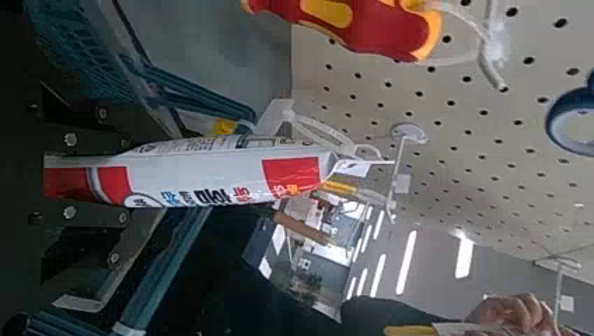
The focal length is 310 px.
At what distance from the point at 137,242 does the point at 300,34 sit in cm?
22.3

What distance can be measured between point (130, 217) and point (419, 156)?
0.309 metres

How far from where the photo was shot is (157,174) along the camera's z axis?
10.6 cm

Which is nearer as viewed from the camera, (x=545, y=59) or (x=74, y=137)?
(x=74, y=137)

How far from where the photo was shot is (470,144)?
303 millimetres

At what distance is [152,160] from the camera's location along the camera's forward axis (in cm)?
10.6

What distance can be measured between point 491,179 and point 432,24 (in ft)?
0.870

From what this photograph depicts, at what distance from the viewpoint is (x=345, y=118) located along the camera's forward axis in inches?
13.50

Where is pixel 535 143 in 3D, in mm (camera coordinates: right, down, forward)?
(213, -25, 272)

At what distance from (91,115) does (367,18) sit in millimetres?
118

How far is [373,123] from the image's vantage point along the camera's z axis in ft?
1.095

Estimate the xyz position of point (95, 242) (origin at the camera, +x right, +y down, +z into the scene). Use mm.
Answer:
(-76, 27, 112)

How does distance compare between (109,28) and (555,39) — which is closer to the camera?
(555,39)

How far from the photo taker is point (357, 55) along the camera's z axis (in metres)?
0.266

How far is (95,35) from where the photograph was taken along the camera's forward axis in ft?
0.782

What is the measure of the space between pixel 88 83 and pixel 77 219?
0.948 feet

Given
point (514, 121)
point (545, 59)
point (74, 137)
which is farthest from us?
point (514, 121)

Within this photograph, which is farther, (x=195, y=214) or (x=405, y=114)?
(x=405, y=114)

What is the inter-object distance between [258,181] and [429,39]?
3.99 inches

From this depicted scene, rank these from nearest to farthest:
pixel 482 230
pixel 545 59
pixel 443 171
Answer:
pixel 545 59 < pixel 443 171 < pixel 482 230

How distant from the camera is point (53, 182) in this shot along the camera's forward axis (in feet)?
0.359

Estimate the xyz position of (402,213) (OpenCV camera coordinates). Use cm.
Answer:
(16.6, 6.7, 48.4)

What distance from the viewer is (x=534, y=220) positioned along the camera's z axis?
0.371 metres
